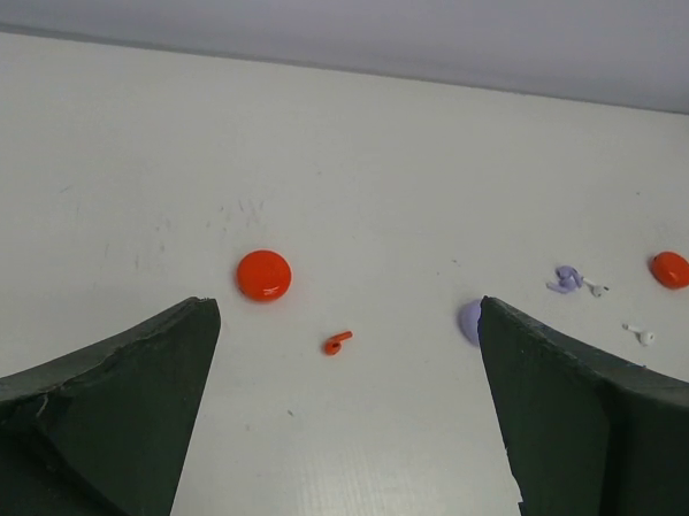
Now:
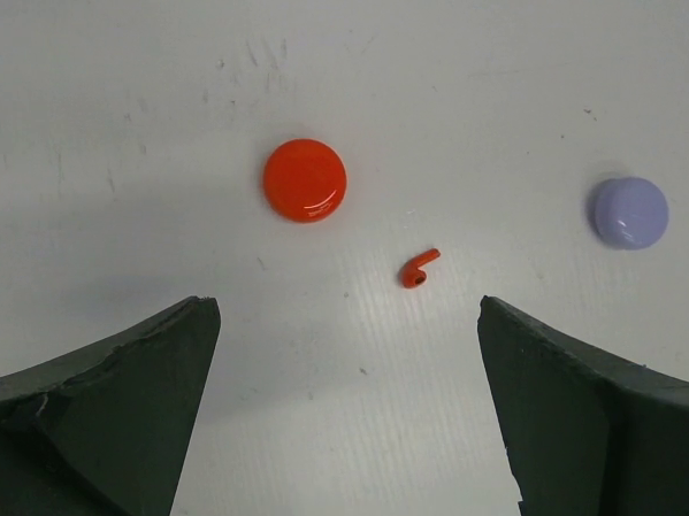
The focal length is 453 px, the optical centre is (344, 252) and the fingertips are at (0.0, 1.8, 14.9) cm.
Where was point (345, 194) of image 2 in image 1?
[290, 286]
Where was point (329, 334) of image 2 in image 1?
[268, 382]
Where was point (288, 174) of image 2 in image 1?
[253, 268]
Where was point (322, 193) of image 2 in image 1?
[275, 282]
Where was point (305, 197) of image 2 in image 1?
[263, 283]
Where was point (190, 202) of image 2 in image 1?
[186, 281]
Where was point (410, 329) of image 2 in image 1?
[327, 384]
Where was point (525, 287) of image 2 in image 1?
[414, 366]
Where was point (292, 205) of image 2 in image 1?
[254, 287]
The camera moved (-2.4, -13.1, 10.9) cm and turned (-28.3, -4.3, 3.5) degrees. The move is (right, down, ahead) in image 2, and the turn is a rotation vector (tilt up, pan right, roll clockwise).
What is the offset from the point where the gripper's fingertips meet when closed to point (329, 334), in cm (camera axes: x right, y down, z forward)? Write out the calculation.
Match in image 1: (268, 382)
Lens distortion: small
Corrected for the turn = (268, 382) rotated by (28.3, 4.3, -3.5) degrees = (305, 156)
Disparity in y = 156 - 334 = -178 px
Pixels from centre = 156 - 252 = -96 px
Depth = (focal length * move down - pixels from centre * move ahead) / disparity = (453 * (-13.1) - (-96) * 10.9) / (-178) = (-5934.3 - (-1046.4)) / (-178) = -4887.9 / (-178) = 27.5 cm
Right of the camera = (x - centre x) * depth / focal length = (329 - 344) * 27.5 / 453 = -0.9 cm
Down from the camera = (y - centre y) * depth / focal length = (334 - 252) * 27.5 / 453 = 5.0 cm
Offset = (right, down, depth) - fingertips = (-0.9, 5.0, 27.5) - (0.0, 1.8, 14.9) = (-0.9, 3.2, 12.6) cm
Between the fingers? no
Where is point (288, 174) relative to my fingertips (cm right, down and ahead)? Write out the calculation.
Match in image 1: (253, 268)
Lens distortion: small
Corrected for the turn = (253, 268) rotated by (28.3, 4.3, -3.5) degrees = (274, 35)
Disparity in y = 35 - 174 = -139 px
Pixels from centre = 35 - 252 = -217 px
Depth = (focal length * move down - pixels from centre * move ahead) / disparity = (453 * (-13.1) - (-217) * 10.9) / (-139) = (-5934.3 - (-2365.3)) / (-139) = -3569 / (-139) = 25.7 cm
Right of the camera = (x - centre x) * depth / focal length = (288 - 344) * 25.7 / 453 = -3.2 cm
Down from the camera = (y - centre y) * depth / focal length = (174 - 252) * 25.7 / 453 = -4.4 cm
Offset = (right, down, depth) - fingertips = (-3.2, -4.4, 25.7) - (0.0, 1.8, 14.9) = (-3.2, -6.2, 10.8) cm
Between the fingers? no
